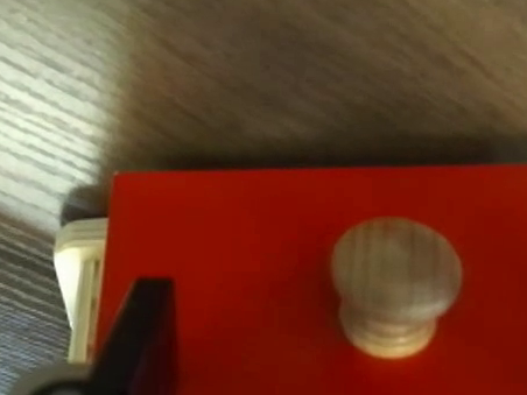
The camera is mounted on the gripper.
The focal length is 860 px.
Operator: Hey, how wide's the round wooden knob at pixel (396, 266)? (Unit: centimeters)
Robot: 2.3 cm
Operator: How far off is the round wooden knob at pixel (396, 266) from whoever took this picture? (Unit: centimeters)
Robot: 16.2 cm
